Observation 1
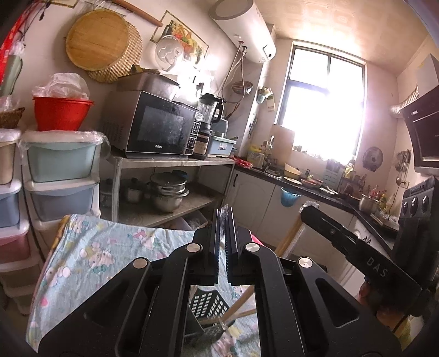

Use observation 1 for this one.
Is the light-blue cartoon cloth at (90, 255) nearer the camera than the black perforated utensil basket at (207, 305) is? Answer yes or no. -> No.
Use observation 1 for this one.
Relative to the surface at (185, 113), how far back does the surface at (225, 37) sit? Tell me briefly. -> Close to 477 mm.
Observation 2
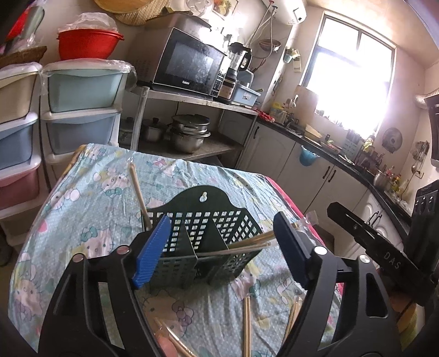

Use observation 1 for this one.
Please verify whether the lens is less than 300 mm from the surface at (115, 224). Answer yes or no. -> No.
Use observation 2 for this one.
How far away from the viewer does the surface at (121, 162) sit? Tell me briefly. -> I'd estimate 465 mm.
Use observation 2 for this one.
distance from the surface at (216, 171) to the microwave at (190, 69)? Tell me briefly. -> 489 mm
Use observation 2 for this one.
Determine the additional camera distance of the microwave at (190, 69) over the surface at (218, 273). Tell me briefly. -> My estimate is 410 mm.
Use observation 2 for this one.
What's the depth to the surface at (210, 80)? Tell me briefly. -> I'd estimate 808 mm.
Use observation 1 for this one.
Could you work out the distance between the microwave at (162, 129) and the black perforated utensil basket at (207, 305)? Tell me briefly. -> Close to 712 mm.
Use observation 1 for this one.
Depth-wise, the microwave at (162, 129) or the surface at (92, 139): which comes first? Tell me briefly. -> The surface at (92, 139) is closer.
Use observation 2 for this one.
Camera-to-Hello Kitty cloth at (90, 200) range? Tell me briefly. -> Roughly 302 mm from the viewpoint.
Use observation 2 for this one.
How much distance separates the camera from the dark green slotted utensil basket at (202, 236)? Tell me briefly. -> About 274 mm from the camera.
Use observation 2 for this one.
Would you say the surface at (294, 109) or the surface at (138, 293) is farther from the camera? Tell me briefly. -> The farther one is the surface at (294, 109).
